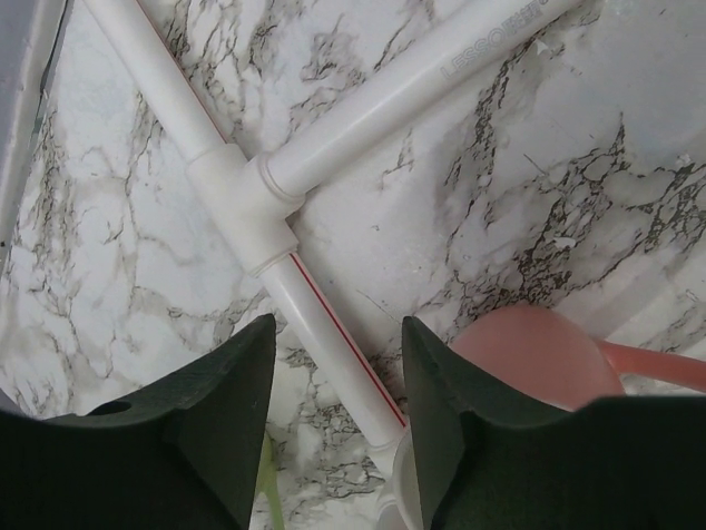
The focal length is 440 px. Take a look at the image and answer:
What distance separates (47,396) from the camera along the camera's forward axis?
1.358ft

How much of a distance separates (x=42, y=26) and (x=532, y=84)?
12.10 inches

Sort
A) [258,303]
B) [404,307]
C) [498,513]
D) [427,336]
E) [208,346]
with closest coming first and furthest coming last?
[498,513] → [427,336] → [404,307] → [258,303] → [208,346]

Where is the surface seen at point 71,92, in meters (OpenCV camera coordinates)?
(-0.186, -0.114, 0.290)

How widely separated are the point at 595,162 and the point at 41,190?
36.9 centimetres

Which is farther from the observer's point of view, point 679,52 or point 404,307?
point 404,307

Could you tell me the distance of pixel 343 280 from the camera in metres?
0.253

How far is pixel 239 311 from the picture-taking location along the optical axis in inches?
11.43

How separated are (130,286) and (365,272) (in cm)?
18.9

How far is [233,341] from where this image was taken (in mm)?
119

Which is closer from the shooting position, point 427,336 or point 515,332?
point 427,336

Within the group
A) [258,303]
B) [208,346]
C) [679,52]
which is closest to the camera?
[679,52]

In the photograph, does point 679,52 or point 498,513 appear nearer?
point 498,513

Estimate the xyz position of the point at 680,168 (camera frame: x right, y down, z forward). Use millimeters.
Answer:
(136, -40, 177)

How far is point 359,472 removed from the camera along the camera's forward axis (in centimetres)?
29.4

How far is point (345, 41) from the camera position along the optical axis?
213 millimetres

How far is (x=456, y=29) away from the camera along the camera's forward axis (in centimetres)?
17.0

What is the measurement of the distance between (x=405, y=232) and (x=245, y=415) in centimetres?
14.4

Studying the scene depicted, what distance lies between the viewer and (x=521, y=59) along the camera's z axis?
18.8 cm

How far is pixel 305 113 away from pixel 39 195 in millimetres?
238

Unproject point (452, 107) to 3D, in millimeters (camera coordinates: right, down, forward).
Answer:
(47, -74, 204)

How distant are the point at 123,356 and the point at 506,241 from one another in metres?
0.308

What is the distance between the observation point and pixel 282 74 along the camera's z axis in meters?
0.230
